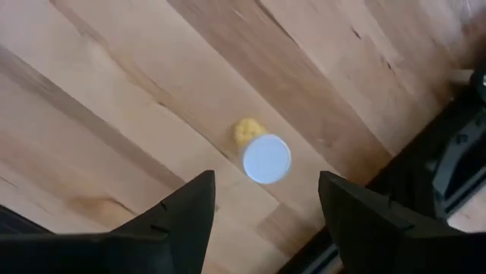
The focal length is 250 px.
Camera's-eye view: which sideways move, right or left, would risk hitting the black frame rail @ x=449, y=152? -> right
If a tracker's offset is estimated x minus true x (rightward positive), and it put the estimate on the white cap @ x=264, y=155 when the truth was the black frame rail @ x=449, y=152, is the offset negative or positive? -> negative
